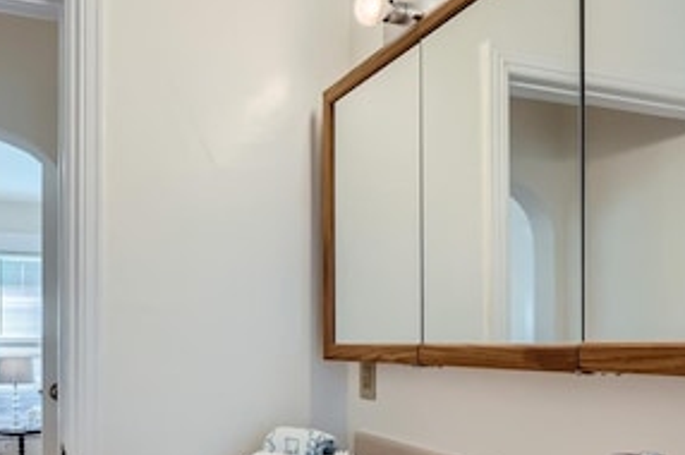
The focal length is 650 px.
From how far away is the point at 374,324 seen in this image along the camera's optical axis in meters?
1.51

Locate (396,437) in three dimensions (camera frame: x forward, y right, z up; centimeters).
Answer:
(151, 12, -50)

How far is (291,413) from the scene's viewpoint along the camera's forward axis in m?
1.63

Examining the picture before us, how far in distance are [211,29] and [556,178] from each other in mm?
938

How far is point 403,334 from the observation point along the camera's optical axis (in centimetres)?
143

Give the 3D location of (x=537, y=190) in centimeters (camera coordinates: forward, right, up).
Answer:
(119, 32, 5)

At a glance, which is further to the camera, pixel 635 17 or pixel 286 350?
pixel 286 350

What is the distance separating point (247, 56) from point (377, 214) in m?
0.54

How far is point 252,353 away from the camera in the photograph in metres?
1.60

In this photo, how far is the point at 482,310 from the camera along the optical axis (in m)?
1.26

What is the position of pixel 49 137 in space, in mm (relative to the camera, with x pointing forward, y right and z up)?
(2215, -1039, 314)

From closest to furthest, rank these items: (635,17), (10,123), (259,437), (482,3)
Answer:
(635,17)
(482,3)
(259,437)
(10,123)

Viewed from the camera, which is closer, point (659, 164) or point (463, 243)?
point (659, 164)

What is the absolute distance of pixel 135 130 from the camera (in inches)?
60.1

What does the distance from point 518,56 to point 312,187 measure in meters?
0.65

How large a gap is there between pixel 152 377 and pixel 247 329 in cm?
27

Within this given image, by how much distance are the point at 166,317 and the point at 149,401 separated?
205 millimetres

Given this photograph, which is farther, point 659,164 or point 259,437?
point 259,437

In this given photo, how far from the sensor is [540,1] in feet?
3.98

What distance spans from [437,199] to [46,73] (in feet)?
5.17

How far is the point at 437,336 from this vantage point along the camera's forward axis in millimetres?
1353

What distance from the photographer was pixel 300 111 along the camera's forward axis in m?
1.76

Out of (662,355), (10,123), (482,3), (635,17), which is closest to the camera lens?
(662,355)
